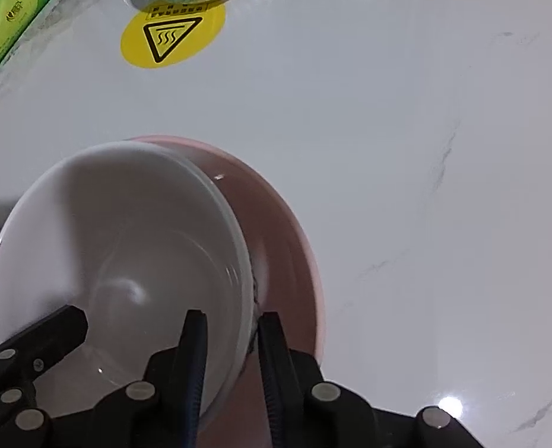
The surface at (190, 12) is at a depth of 275 millimeters.
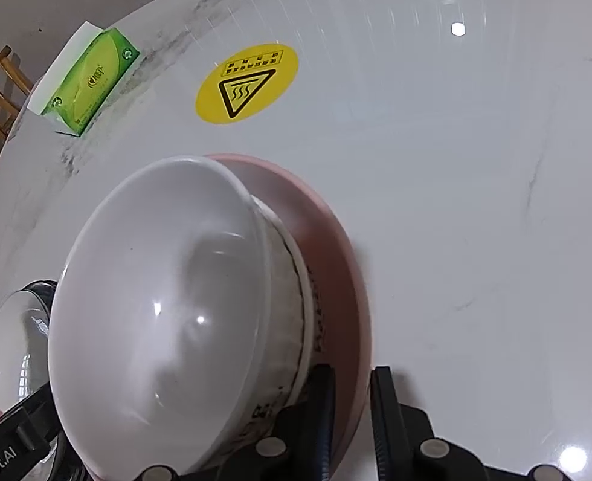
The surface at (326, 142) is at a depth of 243 millimeters.
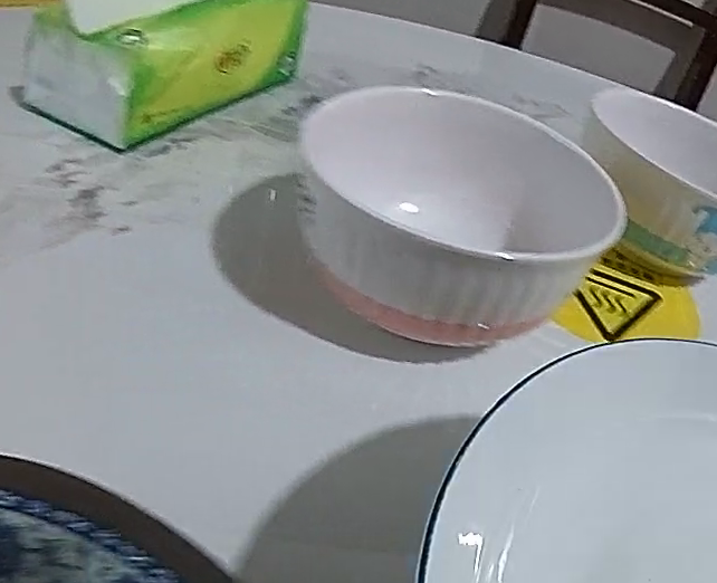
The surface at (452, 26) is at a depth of 1083 millimeters.
